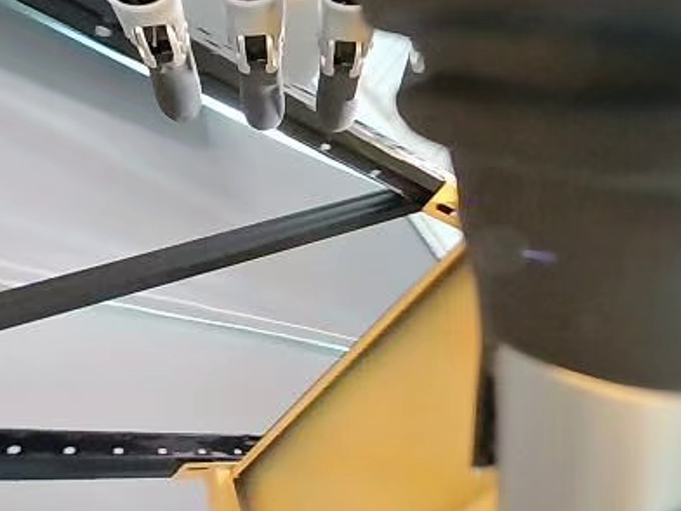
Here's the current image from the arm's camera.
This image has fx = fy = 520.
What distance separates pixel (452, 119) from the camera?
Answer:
Around 7 cm.
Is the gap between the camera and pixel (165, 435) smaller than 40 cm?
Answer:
No.
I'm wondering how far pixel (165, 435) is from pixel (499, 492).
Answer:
Around 62 cm.
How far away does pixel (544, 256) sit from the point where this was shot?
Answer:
Around 7 cm.
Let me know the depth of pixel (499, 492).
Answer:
Around 9 cm.
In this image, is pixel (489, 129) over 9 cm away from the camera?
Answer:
No.
